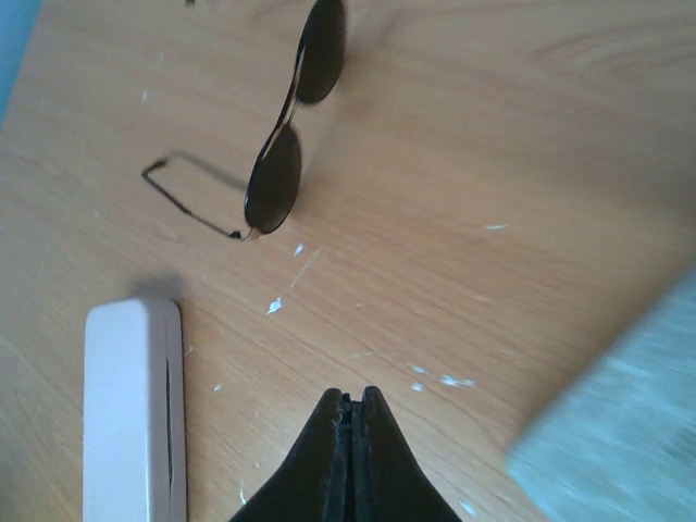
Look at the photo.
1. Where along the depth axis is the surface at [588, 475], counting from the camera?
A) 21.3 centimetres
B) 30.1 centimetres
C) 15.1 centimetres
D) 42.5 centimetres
C
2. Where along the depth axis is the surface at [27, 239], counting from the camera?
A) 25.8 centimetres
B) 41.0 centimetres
B
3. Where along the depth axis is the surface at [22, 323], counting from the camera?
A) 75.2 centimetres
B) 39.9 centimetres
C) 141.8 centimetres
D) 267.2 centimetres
B
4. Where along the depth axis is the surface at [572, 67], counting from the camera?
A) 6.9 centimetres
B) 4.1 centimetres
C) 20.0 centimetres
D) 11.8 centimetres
C
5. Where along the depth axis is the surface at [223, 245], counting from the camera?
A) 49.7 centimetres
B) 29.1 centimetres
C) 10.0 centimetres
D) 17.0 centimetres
B
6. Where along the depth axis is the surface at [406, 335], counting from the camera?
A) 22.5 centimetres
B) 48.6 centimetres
A
